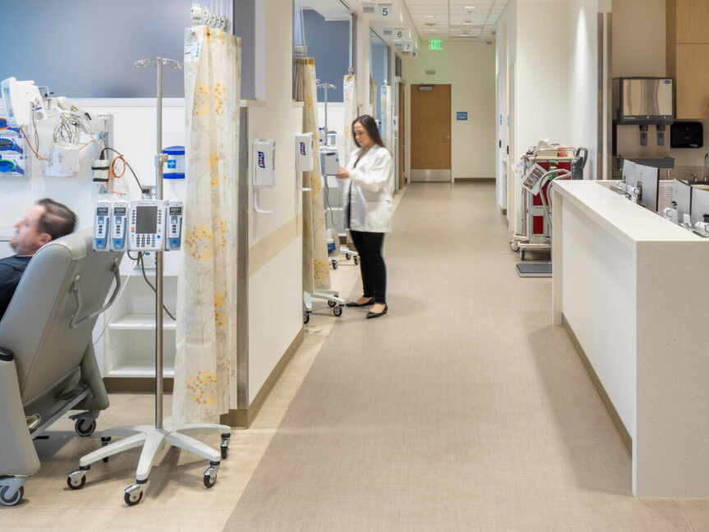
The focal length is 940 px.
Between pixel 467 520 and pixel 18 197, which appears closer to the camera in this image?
pixel 467 520

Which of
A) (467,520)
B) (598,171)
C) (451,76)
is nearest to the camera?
(467,520)

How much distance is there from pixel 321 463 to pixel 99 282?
117cm

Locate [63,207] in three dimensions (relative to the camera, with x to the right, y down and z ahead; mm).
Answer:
(-1209, -243, 3884)

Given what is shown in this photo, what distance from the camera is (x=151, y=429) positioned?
3.84m

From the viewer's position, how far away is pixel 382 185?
22.2 ft

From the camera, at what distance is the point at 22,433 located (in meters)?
3.42

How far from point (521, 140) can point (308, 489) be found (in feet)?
25.8

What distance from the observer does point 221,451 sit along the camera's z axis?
3918 millimetres

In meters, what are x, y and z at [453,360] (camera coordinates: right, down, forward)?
(0.60, 0.57, 5.61)

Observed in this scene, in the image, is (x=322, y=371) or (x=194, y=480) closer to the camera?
(x=194, y=480)

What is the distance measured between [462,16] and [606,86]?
7609 millimetres

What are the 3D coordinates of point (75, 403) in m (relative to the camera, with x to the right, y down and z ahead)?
(-1.21, 0.60, 4.05)

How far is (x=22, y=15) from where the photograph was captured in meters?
6.65

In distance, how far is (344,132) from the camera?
10.1m

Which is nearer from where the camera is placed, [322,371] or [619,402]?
[619,402]

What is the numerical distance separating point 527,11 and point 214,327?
7908mm

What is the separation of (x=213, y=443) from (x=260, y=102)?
5.21ft

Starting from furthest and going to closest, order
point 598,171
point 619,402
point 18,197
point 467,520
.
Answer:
point 598,171
point 18,197
point 619,402
point 467,520

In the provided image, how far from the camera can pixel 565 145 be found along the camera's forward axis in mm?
10451

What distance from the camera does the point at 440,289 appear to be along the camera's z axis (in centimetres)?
801

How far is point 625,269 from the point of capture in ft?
13.1

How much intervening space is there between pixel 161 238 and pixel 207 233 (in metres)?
0.33
